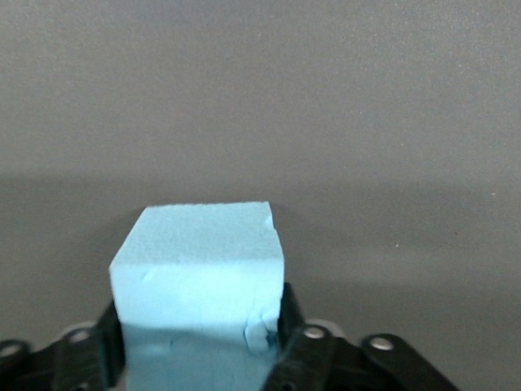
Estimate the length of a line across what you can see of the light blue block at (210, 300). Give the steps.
True size ≈ 5.9 cm
Endpoints: (114, 300), (280, 300)
Apparent size = 280 − 114 = 166 px
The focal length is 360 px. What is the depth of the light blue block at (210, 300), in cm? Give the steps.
Depth = focal length × true size ÷ apparent size = 360 × 5.9 ÷ 166 = 12.8 cm
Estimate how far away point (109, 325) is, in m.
0.12
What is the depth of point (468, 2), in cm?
16.1
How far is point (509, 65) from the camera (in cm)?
16.7
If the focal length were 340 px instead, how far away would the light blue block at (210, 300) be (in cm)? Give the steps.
Depth = focal length × true size ÷ apparent size = 340 × 5.9 ÷ 166 = 12.1 cm
